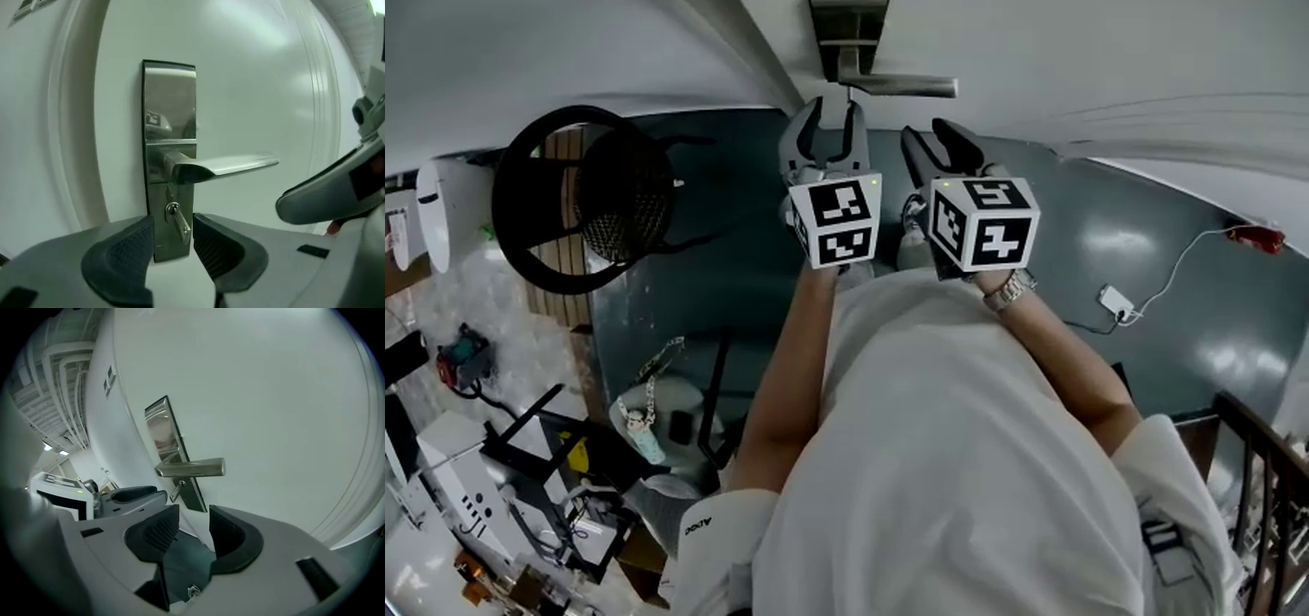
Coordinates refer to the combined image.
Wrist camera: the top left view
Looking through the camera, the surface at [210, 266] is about 6.9 cm away.
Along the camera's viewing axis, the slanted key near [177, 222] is 16.4 cm out.
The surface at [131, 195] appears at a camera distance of 14.5 cm.
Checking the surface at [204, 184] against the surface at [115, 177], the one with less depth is the surface at [115, 177].
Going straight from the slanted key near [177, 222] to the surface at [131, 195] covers 7.7 cm.
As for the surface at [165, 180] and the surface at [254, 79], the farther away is the surface at [254, 79].
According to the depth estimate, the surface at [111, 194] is 13.4 cm from the camera.
